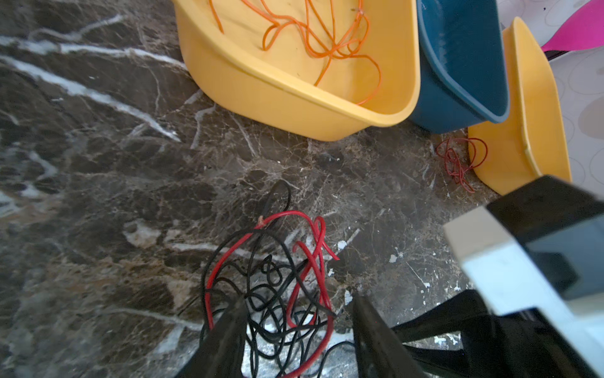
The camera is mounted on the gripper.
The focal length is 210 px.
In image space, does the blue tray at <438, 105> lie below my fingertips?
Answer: no
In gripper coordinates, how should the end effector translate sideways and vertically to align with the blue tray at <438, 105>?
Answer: right 0.139 m; up 0.063 m
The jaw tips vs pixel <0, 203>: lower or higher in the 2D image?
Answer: lower
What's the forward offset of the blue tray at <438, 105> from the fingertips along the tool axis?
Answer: 0.156 m
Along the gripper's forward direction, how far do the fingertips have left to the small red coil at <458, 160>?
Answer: 0.210 m
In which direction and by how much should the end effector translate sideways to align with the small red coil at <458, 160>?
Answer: right 0.220 m
